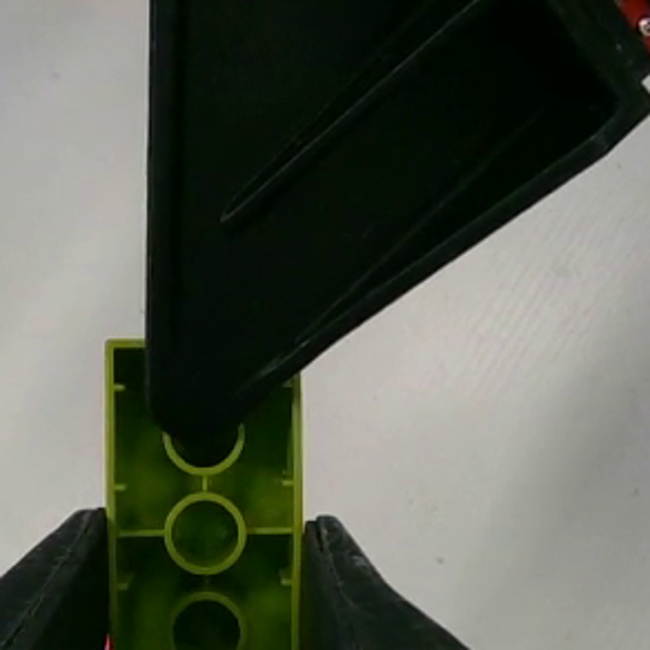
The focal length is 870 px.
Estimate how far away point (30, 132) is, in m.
0.43
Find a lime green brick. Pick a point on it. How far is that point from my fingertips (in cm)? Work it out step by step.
Where the fingertips would meet: at (196, 535), depth ≈ 14.9 cm
Lime green brick: at (205, 522), depth ≈ 14.0 cm
Forward = object depth − fingertip depth = 14.0 − 14.9 = -0.9 cm
Right of the fingertips ≈ 0.2 cm
Down from the fingertips ≈ -0.3 cm
Total distance = √(forward² + right² + down²) = √((-0.9)² + 0.2² + (-0.3)²) = 1.0 cm
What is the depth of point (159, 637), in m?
0.14
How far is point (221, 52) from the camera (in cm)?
10.8
